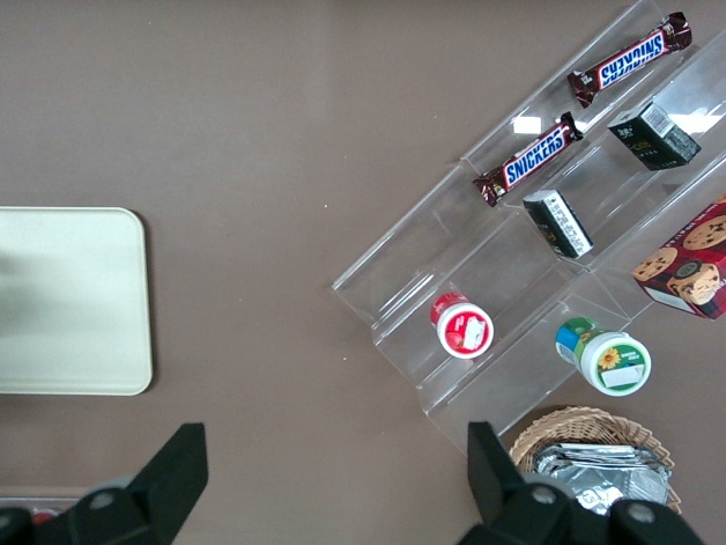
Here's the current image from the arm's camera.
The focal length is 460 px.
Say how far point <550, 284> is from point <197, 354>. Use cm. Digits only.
49
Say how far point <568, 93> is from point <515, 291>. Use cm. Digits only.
25
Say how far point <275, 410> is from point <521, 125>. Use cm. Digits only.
50
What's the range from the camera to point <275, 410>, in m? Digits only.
0.65
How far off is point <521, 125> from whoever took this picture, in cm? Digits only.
57
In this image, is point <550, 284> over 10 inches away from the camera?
Yes
